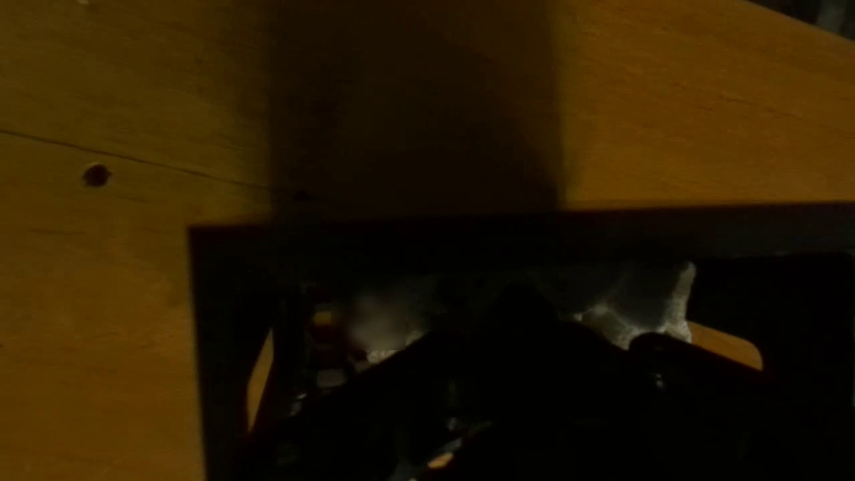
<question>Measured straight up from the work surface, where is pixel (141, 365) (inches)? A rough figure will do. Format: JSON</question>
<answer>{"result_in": 0}</answer>
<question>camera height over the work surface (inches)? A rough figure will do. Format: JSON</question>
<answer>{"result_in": 8}</answer>
